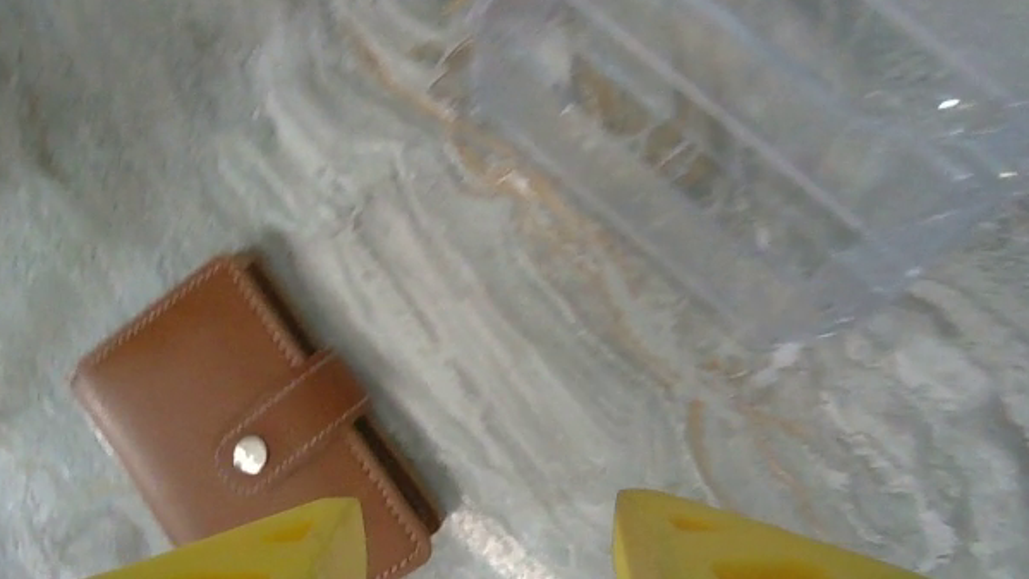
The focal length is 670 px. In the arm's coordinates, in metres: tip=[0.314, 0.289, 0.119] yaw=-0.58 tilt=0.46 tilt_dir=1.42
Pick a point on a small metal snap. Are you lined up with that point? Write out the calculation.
Small metal snap: at (251, 452)
Spot straight below the gripper: (557, 383)
Gap right in the picture ≈ -0.083 m
Gap up in the picture ≈ -0.017 m
Picture right, in the arm's axes = (cos(yaw), sin(yaw)) = (cos(-0.58), sin(-0.58)) = (0.836, -0.548)
Picture up, in the arm's axes = (-sin(yaw), cos(yaw)) = (0.548, 0.836)
Move = gap right × picture right + gap up × picture up = -0.083 × (0.836, -0.548) + (-0.017) × (0.548, 0.836) = (-0.079, 0.031) m
Goal = tip + move = (0.314, 0.289) + (-0.079, 0.031) = (0.235, 0.320) m
Distance to move = √((-0.079)² + 0.031²) = 0.085 m
Lined up (within 0.02 m)? 0.085 ≥ 0.02, so no
